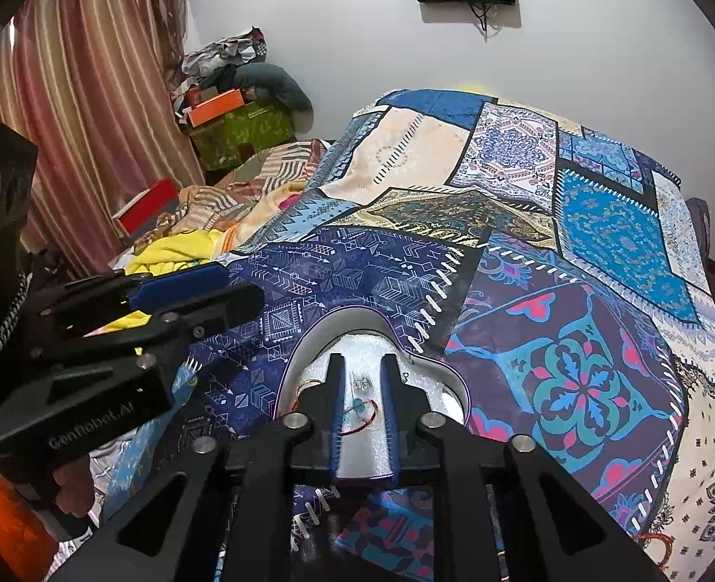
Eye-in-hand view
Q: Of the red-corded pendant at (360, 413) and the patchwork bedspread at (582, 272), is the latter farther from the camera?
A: yes
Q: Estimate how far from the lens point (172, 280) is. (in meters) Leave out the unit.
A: 0.127
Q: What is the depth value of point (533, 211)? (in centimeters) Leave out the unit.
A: 31.4
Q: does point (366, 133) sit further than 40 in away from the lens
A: no
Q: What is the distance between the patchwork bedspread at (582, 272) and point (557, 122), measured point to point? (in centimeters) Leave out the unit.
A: 48.0
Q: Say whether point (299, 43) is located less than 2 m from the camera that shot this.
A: yes
